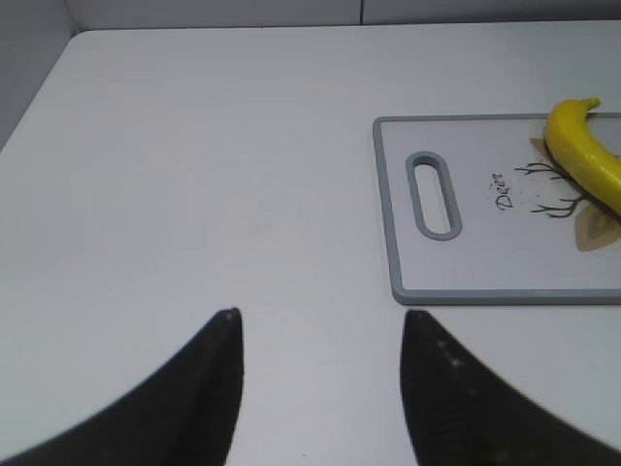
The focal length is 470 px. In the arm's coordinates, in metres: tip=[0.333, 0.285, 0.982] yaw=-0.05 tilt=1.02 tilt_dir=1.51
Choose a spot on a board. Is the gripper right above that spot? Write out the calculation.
Board: at (525, 238)
Spot straight below the gripper: below the image
Offset right in the image: about 0.184 m
Offset up in the image: about 0.194 m
Image right, in the arm's axes = (cos(yaw), sin(yaw)) = (cos(-0.05), sin(-0.05)) = (0.999, -0.050)
Image up, in the arm's axes = (-sin(yaw), cos(yaw)) = (0.050, 0.999)
Move = offset right * image right + offset up * image up = 0.184 * (0.999, -0.050) + 0.194 * (0.050, 0.999) = (0.194, 0.185) m
Target = tip + move = (0.333, 0.285) + (0.194, 0.185) = (0.527, 0.470) m
Distance to move = sqrt(0.194^2 + 0.185^2) = 0.268 m
Lined up (within 0.02 m)? 0.268 >= 0.02, so no
